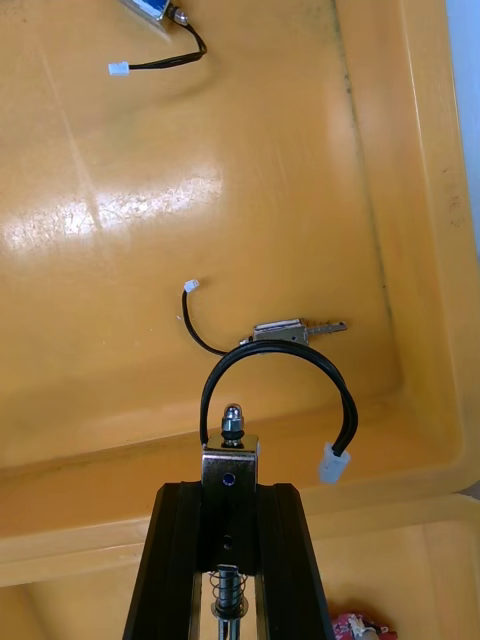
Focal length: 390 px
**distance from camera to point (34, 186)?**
About 0.23 metres

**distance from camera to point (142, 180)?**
About 0.22 metres

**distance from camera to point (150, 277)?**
About 0.24 metres

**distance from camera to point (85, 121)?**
About 0.22 metres

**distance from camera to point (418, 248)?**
About 0.17 metres

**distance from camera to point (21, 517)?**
About 0.22 metres

